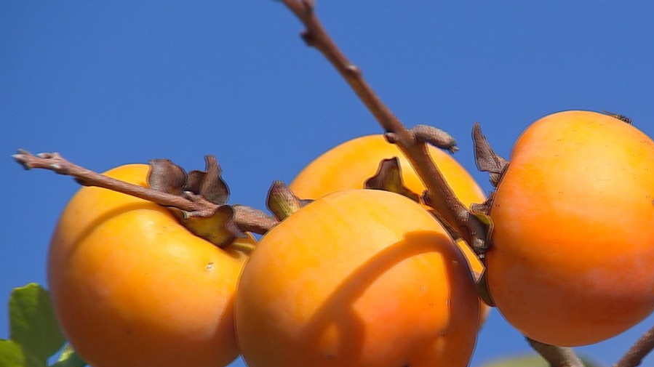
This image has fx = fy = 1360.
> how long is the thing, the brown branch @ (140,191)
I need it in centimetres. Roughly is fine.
approximately 8 cm
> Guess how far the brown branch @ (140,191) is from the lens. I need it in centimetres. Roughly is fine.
approximately 39 cm
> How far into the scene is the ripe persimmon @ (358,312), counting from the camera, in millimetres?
approximately 357 mm
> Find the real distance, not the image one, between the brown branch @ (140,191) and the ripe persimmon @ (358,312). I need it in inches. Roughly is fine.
approximately 3 in
